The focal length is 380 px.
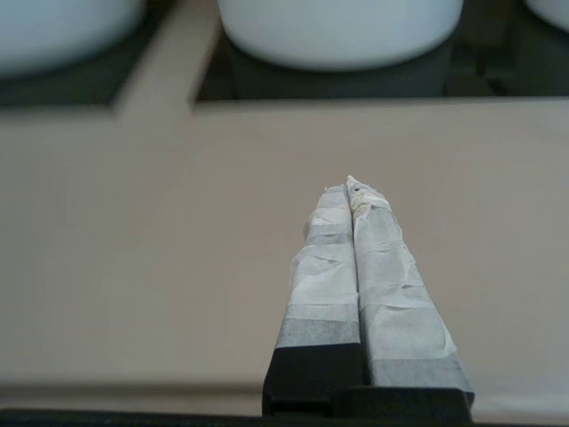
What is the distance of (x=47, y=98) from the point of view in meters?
0.421

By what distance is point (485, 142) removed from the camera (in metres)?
0.311

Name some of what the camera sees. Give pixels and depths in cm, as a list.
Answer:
- beige counter [116, 236]: 29.2 cm

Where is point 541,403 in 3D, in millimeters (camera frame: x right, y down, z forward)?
(136, 101, 188)

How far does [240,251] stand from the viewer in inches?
10.66

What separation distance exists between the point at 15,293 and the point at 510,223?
0.345m

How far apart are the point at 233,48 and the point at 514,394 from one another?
1.402 feet

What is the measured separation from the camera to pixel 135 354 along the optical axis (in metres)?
0.233

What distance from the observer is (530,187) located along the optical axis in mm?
276

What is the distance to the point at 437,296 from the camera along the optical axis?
0.232 meters

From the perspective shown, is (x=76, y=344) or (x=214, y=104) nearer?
(x=76, y=344)

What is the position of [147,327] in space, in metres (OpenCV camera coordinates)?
(-0.084, 0.071, 0.243)

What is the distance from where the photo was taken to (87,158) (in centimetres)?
35.4

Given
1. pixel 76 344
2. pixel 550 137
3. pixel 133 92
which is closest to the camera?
pixel 76 344

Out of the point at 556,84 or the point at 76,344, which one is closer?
the point at 76,344

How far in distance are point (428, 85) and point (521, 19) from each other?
0.188 m

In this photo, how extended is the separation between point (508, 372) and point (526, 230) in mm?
105

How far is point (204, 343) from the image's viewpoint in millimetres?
232
